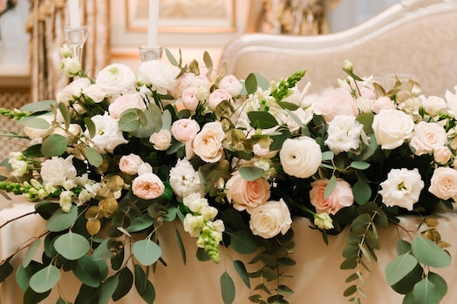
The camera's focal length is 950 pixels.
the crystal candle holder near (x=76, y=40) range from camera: 170 cm.
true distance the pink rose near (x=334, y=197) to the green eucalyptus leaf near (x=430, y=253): 18 cm.
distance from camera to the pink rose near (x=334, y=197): 155 cm.
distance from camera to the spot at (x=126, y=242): 159 cm.
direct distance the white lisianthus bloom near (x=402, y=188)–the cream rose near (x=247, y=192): 25 cm.
